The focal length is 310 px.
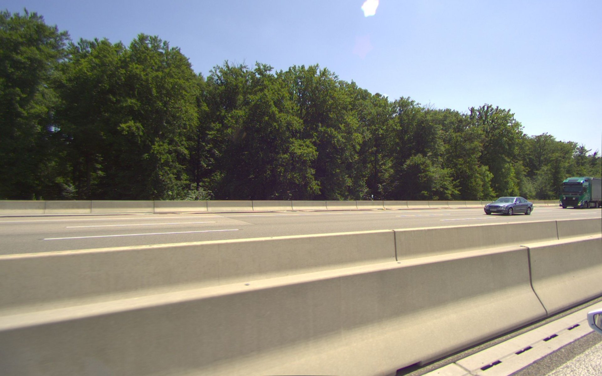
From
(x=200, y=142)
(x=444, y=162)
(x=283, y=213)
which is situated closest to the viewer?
(x=283, y=213)

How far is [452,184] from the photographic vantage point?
67013 millimetres

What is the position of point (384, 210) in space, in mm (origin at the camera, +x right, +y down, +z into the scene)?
(7390, 1745, 28002)

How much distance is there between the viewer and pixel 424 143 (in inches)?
2859

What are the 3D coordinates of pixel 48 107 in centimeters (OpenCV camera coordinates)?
(-3087, -967, 3743)

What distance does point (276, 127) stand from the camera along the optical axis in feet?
139

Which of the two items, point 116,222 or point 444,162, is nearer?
point 116,222

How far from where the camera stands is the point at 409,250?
5414 mm

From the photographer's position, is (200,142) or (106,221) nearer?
(106,221)

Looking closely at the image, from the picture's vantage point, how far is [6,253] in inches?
272

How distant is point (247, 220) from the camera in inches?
637

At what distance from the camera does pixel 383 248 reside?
512cm

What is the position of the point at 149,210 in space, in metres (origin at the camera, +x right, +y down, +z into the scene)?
(-10.27, 1.32, 20.65)

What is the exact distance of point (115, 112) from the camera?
4231 cm

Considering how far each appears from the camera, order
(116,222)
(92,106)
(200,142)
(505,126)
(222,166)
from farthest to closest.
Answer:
(505,126), (200,142), (222,166), (92,106), (116,222)

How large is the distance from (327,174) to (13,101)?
3849cm

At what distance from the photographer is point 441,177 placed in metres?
65.9

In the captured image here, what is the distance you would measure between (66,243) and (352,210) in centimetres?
2119

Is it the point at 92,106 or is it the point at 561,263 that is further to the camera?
the point at 92,106

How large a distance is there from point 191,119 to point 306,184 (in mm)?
18264

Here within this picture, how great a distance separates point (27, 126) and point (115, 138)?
8.56 m

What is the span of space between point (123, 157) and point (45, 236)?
35.1 m

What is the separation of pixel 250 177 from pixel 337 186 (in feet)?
54.1
